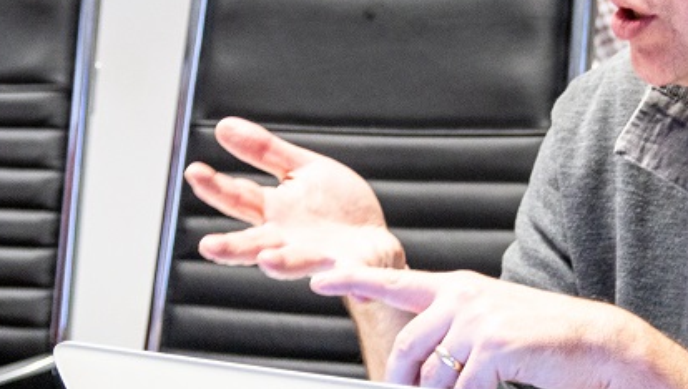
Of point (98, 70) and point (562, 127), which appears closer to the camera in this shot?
point (562, 127)

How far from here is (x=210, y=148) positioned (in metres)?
2.07

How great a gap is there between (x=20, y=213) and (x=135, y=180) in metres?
1.47

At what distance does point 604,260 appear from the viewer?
1.52 m

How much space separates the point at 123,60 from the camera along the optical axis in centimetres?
371

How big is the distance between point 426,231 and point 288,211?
1.78ft

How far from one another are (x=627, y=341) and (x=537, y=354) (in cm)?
7

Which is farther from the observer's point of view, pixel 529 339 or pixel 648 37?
pixel 648 37

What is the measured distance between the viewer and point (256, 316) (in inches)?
81.4

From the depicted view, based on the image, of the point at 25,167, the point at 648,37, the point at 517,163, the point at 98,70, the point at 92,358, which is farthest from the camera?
the point at 98,70

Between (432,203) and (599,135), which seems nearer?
(599,135)

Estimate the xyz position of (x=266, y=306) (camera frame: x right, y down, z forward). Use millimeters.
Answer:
(-90, 131, 2067)

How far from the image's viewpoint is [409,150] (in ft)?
6.45

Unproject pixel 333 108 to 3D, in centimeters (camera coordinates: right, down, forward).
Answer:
(-1, -10, 201)

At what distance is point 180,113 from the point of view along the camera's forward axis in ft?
6.81

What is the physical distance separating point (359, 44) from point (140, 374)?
103cm

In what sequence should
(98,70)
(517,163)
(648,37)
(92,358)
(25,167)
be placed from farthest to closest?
(98,70) > (25,167) > (517,163) > (648,37) > (92,358)

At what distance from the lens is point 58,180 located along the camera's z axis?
2.25m

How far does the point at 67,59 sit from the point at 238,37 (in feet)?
0.91

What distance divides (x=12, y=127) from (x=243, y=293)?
16.4 inches

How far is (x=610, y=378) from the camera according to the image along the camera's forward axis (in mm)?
1082

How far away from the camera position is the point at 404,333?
1.07 m

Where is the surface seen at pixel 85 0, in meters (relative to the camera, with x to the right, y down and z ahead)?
(-0.32, -0.24, 2.18)
